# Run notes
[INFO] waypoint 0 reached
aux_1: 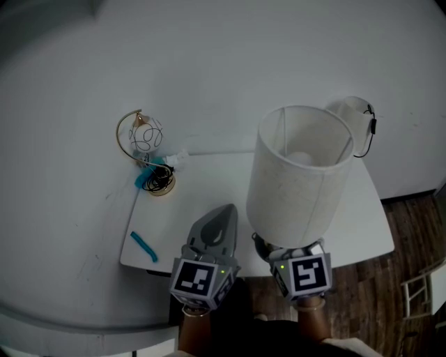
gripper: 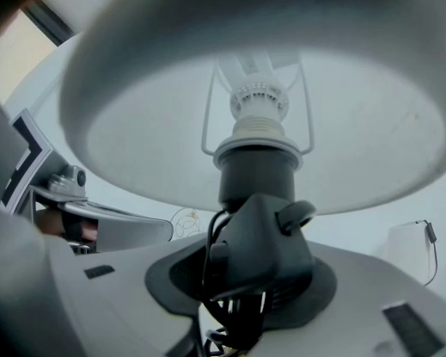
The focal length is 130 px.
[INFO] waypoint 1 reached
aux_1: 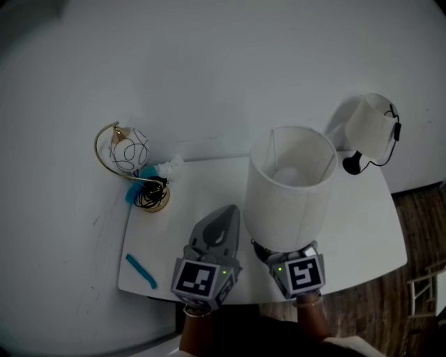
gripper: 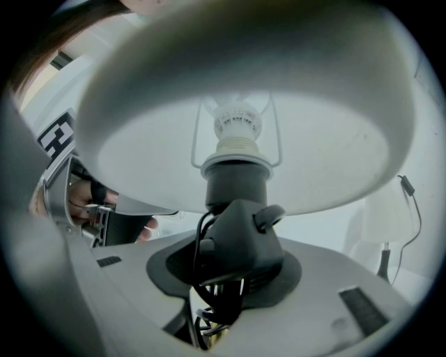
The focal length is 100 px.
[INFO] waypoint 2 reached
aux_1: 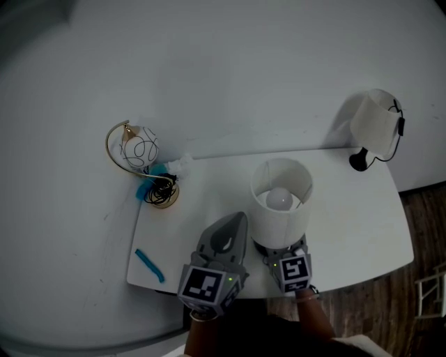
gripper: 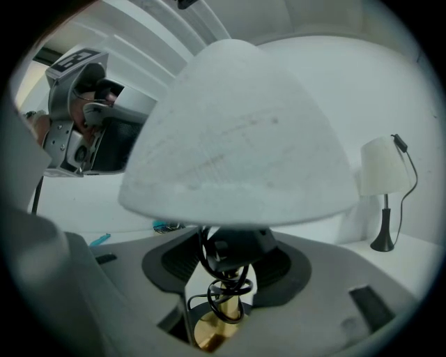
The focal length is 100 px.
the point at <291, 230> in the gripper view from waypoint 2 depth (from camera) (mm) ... 375
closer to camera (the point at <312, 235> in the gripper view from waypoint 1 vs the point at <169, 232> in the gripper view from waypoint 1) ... point at <312, 235> in the gripper view from waypoint 1
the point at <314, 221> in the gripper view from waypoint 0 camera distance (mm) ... 447
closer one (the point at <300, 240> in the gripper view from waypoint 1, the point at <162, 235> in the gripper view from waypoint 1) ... point at <300, 240> in the gripper view from waypoint 1
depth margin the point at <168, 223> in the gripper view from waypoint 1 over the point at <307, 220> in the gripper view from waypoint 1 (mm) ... 265
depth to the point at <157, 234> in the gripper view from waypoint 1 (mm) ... 536
